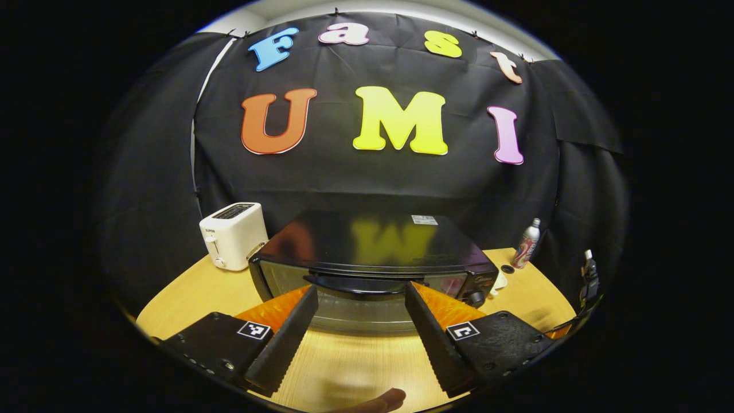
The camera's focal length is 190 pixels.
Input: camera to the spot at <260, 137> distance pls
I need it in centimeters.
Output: Roughly 53.4 cm
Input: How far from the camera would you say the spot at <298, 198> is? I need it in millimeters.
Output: Roughly 594 mm
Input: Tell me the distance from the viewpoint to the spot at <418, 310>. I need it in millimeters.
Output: Roughly 102 mm
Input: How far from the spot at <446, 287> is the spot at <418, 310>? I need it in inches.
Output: Roughly 3.9 in
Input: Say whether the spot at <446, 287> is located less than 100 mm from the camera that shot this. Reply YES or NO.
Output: NO
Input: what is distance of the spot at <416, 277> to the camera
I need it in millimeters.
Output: Roughly 172 mm
